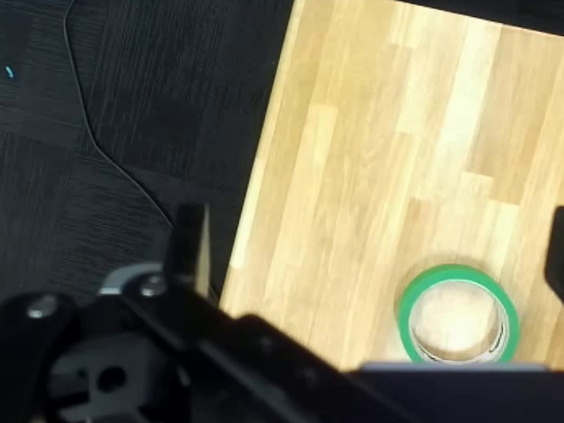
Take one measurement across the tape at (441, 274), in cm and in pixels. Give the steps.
Actual size ≈ 10.0 cm
Opposite edges: (398, 314), (517, 314)
Size in the image = 517 − 398 = 119 px
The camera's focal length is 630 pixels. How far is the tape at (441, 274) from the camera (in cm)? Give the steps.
Distance = focal length × actual size / size in the image = 630 × 10.0 / 119 = 52.9 cm
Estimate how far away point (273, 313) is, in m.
0.596
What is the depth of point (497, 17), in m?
1.254
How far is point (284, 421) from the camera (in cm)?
7.9
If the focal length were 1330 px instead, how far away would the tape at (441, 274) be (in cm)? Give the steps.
Distance = focal length × actual size / size in the image = 1330 × 10.0 / 119 = 111.8 cm
